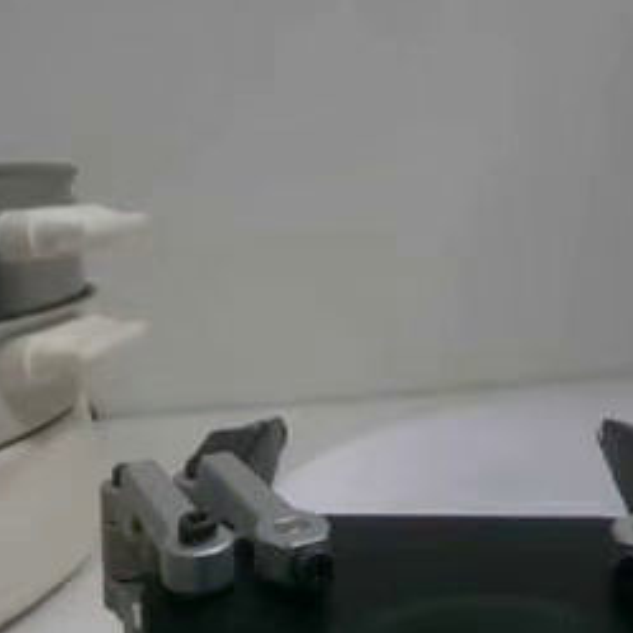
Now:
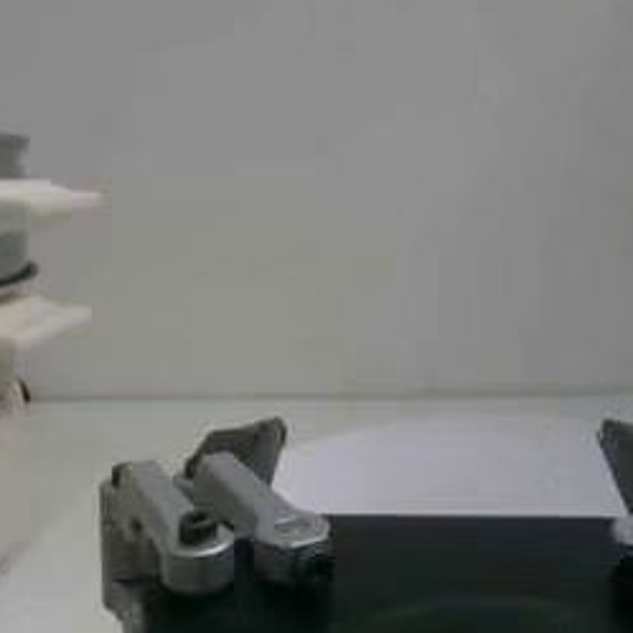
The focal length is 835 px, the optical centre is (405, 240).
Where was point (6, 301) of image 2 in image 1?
[68, 319]
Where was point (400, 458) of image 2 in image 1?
[449, 445]
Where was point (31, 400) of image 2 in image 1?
[102, 410]
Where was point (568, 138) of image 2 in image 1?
[591, 125]
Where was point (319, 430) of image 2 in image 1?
[360, 427]
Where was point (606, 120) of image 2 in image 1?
[628, 104]
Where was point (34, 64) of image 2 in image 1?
[74, 98]
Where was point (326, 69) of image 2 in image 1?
[351, 78]
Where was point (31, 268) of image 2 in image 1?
[89, 287]
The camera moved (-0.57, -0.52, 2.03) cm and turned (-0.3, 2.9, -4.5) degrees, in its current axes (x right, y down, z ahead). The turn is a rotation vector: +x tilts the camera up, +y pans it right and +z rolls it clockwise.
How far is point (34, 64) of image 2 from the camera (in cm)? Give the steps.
In image 1: (74, 98)
Lens distortion: small
Corrected for the turn = (74, 98) rotated by (0.3, -2.9, 4.5) degrees = (36, 63)
Shift in x = 36 - 34 = 2 px, too small to triangulate
Estimated depth: about 70.0 cm
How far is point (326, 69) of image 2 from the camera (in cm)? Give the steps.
In image 1: (351, 78)
Lens distortion: small
Corrected for the turn = (351, 78) rotated by (0.3, -2.9, 4.5) degrees = (321, 67)
Shift in x = 321 - 326 = -5 px, too small to triangulate
Estimated depth: about 71.0 cm
